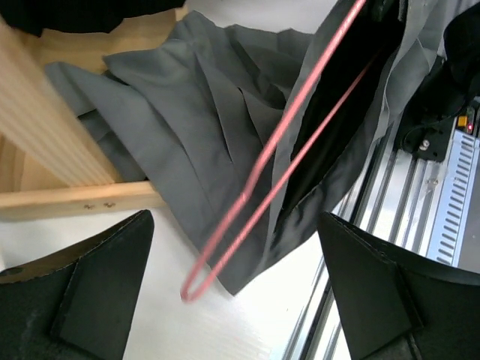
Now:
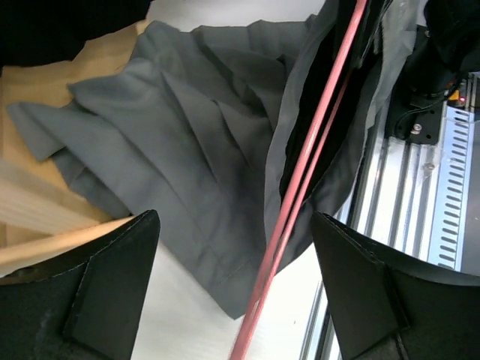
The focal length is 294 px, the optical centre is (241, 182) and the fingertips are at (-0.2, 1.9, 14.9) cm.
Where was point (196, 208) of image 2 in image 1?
[208, 182]
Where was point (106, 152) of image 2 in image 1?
[132, 119]
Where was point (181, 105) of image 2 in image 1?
[209, 85]
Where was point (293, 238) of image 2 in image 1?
[301, 222]
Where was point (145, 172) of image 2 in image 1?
[167, 141]
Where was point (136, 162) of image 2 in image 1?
[160, 131]
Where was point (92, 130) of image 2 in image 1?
[122, 97]
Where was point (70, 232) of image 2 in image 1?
[85, 186]
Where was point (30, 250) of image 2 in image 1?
[44, 198]
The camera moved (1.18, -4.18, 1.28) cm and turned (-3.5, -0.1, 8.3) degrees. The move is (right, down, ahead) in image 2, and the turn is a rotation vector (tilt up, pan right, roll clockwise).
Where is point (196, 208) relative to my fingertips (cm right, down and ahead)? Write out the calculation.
In image 1: (208, 182)
Lens distortion: small
Without the rotation = (208, 182) rotated by (3.5, 0.1, -8.3) degrees = (208, 169)
Disparity in y = 169 − 208 = -39 px
Pixels from centre = 169 − 182 = -13 px
Depth = (focal length × move down − pixels from centre × move ahead) / disparity = (294 × (-4.18) − (-13) × 1.28) / (-39) = (-1228.92 − (-16.64)) / (-39) = -1212.28 / (-39) = 31.1 cm
Right of the camera = (x − centre x) × depth / focal length = (196 − 241) × 31.1 / 294 = -4.8 cm
Down from the camera = (y − centre y) × depth / focal length = (208 − 182) × 31.1 / 294 = 2.8 cm
Offset = (right, down, depth) − fingertips = (-4.8, 2.8, 31.1) − (-0.2, 1.9, 14.9) = (-4.6, 0.9, 16.2) cm
Would closing now pinch that exact spot? no
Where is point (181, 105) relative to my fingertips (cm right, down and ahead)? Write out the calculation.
In image 1: (209, 85)
Lens distortion: small
Without the rotation = (209, 85) rotated by (3.5, 0.1, -8.3) degrees = (194, 71)
Disparity in y = 71 − 105 = -34 px
Pixels from centre = 71 − 182 = -111 px
Depth = (focal length × move down − pixels from centre × move ahead) / disparity = (294 × (-4.18) − (-111) × 1.28) / (-34) = (-1228.92 − (-142.08)) / (-34) = -1086.84 / (-34) = 32.0 cm
Right of the camera = (x − centre x) × depth / focal length = (181 − 241) × 32.0 / 294 = -6.5 cm
Down from the camera = (y − centre y) × depth / focal length = (105 − 182) × 32.0 / 294 = -8.4 cm
Offset = (right, down, depth) − fingertips = (-6.5, -8.4, 32.0) − (-0.2, 1.9, 14.9) = (-6.3, -10.3, 17.1) cm
Would closing now pinch that exact spot? no
